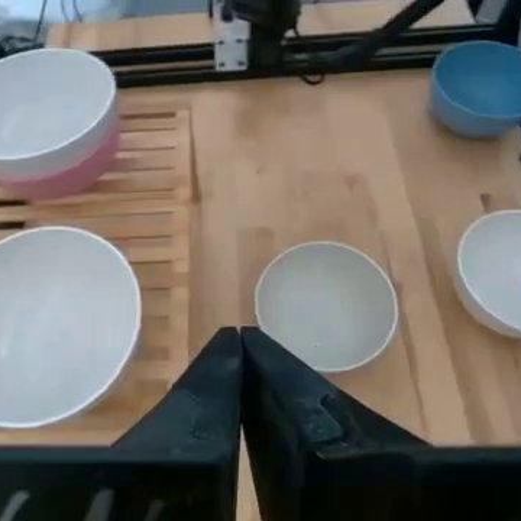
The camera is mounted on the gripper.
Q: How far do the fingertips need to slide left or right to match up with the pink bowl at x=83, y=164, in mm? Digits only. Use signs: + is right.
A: -115
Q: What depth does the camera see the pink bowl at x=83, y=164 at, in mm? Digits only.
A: 398
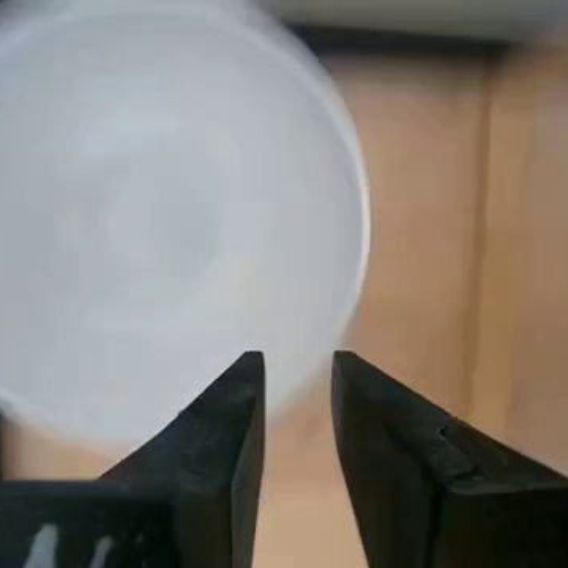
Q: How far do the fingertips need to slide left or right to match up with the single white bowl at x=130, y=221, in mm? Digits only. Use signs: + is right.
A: -69
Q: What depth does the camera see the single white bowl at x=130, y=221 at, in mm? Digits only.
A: 229
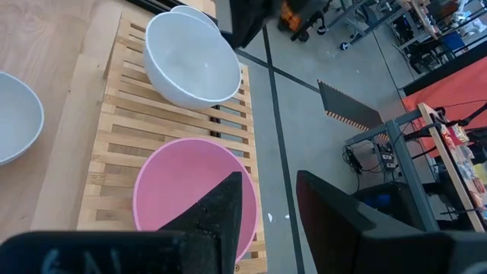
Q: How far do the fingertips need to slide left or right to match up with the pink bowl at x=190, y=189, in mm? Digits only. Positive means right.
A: -80
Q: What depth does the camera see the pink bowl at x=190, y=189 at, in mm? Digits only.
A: 312
